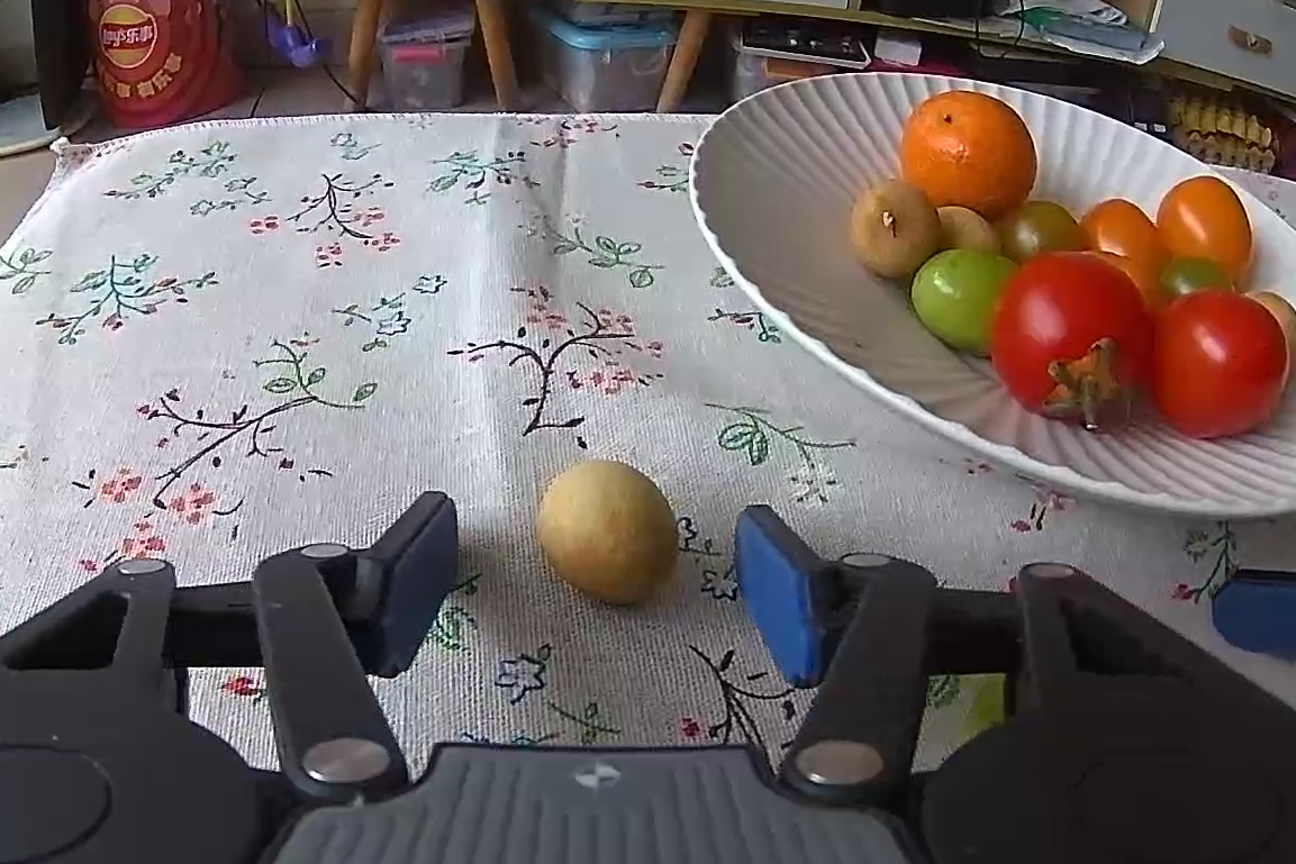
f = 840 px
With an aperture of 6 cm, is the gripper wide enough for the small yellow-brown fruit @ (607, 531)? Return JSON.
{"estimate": true}

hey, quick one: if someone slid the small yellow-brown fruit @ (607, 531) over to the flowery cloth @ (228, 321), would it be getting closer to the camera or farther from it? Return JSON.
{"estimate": "farther"}

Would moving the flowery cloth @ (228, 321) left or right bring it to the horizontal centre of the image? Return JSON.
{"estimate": "right"}

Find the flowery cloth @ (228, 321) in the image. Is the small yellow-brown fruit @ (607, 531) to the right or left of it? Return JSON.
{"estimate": "right"}

